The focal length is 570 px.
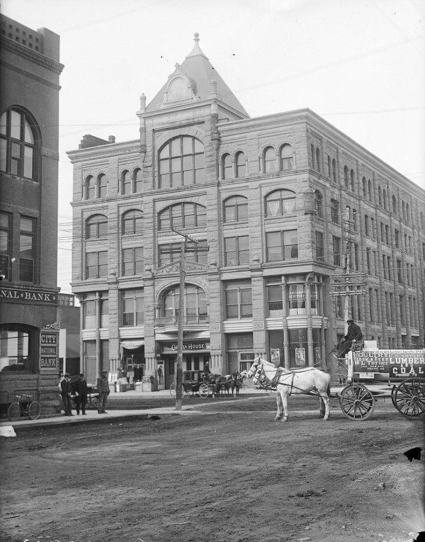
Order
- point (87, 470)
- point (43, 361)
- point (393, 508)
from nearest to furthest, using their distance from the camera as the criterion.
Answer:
point (393, 508), point (87, 470), point (43, 361)

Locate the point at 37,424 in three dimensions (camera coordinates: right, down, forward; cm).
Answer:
(-403, 353, 1312)

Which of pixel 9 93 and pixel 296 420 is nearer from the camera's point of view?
pixel 9 93

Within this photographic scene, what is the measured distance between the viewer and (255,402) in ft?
83.0

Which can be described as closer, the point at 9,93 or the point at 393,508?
the point at 393,508

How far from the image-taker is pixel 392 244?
1524 cm

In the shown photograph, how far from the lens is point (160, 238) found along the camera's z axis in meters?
40.1

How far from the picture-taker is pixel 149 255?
40185mm

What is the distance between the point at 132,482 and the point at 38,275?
666 cm

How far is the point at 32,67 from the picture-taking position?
399 inches

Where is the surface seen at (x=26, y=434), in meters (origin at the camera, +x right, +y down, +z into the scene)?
(-3.85, 3.40, 11.82)

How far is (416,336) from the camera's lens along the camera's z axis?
15855 mm

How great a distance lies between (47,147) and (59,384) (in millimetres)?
11097

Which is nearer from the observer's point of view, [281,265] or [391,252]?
[391,252]

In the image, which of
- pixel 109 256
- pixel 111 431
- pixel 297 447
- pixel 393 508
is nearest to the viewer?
pixel 393 508

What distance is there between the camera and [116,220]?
39.0 metres

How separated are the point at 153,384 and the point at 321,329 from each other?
15.1 meters

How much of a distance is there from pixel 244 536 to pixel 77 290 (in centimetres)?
3320

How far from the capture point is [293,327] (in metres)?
36.1

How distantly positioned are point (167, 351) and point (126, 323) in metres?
3.79

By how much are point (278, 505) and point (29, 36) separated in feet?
26.1

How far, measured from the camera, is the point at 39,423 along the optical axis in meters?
13.5

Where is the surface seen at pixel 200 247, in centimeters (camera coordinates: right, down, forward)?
(-80, -152, 3663)
